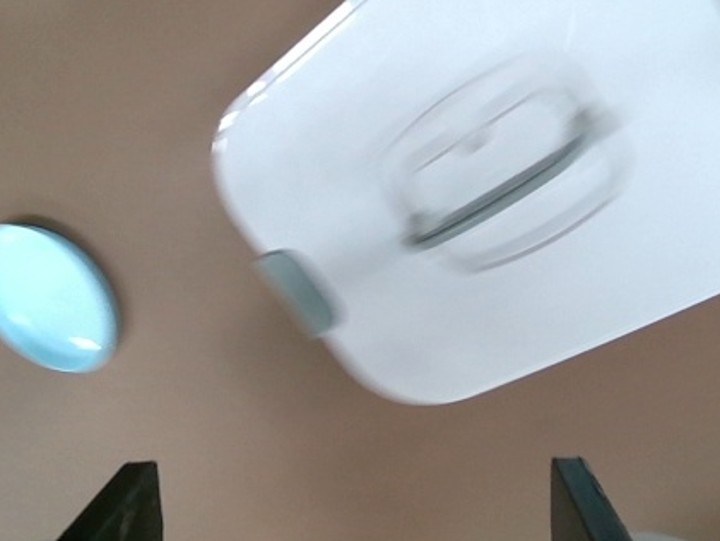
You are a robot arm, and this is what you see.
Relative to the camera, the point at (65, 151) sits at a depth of 0.677 meters.
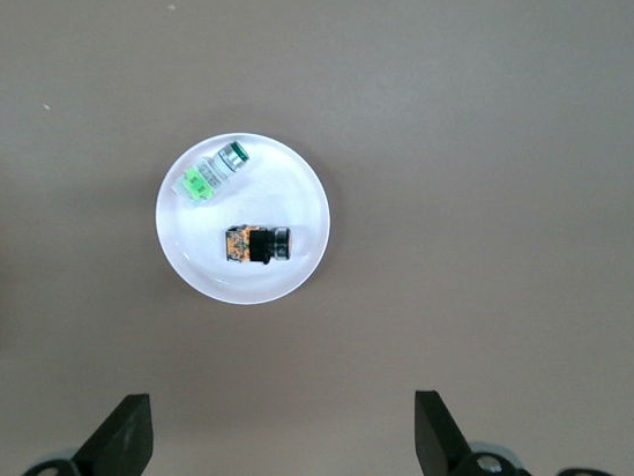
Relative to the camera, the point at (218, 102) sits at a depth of 0.461 meters.
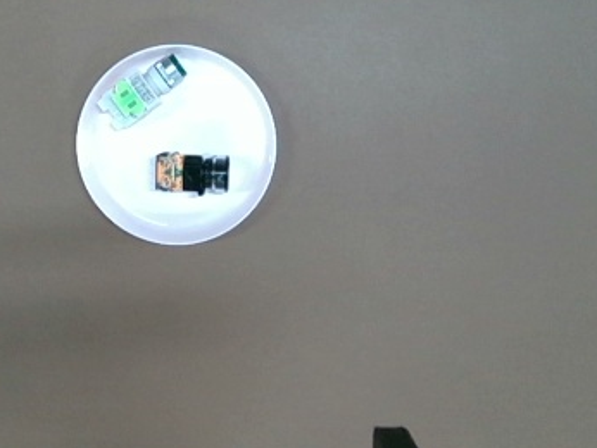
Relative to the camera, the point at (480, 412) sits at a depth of 0.685 meters.
